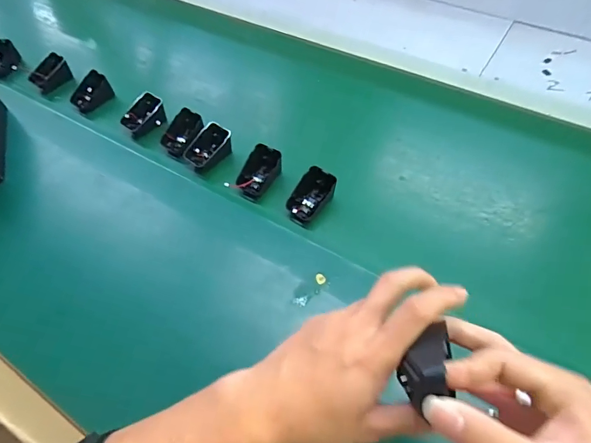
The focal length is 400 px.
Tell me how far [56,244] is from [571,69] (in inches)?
35.87

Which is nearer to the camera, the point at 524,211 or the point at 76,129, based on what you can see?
the point at 524,211

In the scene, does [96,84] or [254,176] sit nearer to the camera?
[254,176]

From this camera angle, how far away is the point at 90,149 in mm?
602

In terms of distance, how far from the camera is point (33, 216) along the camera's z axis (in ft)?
1.851

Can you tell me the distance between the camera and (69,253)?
546 mm

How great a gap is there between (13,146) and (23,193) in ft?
0.319

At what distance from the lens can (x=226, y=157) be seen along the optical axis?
601 millimetres

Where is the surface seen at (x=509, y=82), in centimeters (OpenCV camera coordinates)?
(38.0, -24.8, 70.4)

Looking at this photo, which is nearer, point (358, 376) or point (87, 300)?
point (358, 376)

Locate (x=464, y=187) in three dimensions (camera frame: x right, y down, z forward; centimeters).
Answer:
(23.8, -4.8, 56.0)

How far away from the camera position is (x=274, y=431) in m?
0.237

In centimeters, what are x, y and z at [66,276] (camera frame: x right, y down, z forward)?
(-31.0, 7.5, 53.6)

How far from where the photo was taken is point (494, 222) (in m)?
0.515

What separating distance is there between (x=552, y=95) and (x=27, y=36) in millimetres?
1569

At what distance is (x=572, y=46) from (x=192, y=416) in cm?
93.0

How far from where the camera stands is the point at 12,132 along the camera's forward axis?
2.073 feet

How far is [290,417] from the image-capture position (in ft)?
0.781

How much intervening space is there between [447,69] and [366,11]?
261 millimetres

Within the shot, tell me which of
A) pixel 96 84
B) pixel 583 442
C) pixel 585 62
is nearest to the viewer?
pixel 583 442

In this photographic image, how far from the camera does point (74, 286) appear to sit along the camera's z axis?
0.533m

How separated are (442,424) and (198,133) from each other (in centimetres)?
50.6

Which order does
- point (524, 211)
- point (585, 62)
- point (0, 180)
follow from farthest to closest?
1. point (585, 62)
2. point (0, 180)
3. point (524, 211)
